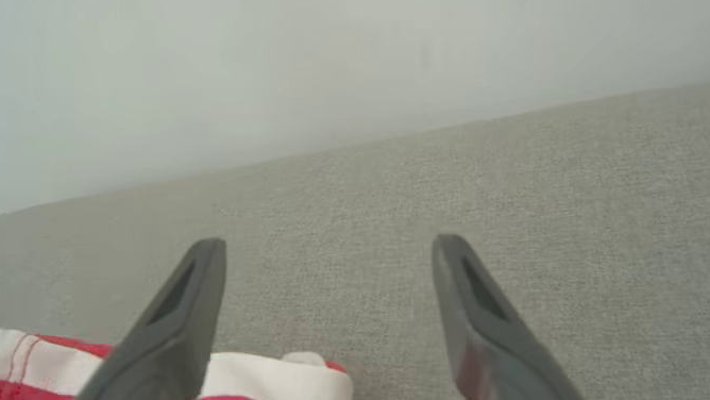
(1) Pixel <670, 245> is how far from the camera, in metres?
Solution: 0.224
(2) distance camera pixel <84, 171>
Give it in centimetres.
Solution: 66.5
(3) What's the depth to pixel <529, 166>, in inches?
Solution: 12.5
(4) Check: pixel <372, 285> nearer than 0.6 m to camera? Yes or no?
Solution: yes
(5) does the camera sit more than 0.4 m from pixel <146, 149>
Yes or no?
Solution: yes
